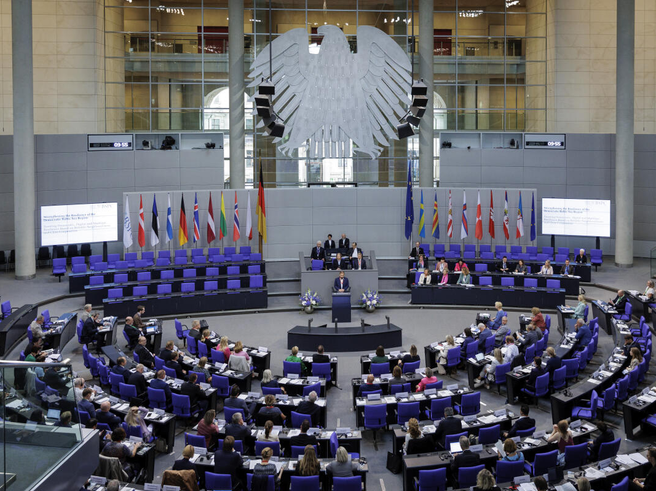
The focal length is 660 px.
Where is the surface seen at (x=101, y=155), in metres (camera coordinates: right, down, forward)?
(-9.01, -3.59, 26.00)

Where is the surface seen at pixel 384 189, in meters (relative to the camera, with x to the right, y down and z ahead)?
(2.25, -2.22, 26.16)

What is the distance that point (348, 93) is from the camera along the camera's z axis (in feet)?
82.5

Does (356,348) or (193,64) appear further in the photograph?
(193,64)

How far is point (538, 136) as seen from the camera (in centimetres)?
2790

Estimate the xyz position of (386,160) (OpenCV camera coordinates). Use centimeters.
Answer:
(252, -368, 2840)

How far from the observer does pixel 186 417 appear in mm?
12002

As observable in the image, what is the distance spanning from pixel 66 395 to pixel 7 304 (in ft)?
41.8

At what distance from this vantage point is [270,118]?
20.6 meters

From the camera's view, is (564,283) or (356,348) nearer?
(356,348)

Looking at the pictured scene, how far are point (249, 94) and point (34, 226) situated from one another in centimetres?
996

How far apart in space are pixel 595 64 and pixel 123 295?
21835 millimetres

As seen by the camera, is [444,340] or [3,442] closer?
[3,442]

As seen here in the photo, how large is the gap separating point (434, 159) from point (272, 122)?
10391 mm

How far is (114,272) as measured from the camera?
68.7 ft

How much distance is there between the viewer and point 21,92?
2271cm

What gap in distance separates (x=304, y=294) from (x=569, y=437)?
11.6m

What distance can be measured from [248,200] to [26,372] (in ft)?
62.7

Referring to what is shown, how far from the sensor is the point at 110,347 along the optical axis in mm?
14540

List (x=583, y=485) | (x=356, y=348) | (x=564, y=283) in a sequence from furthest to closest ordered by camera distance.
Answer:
(x=564, y=283), (x=356, y=348), (x=583, y=485)

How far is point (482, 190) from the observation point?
2567cm

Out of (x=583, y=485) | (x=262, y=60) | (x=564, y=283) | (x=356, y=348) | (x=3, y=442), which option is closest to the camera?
(x=3, y=442)

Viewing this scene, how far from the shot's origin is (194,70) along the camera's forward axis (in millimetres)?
28122
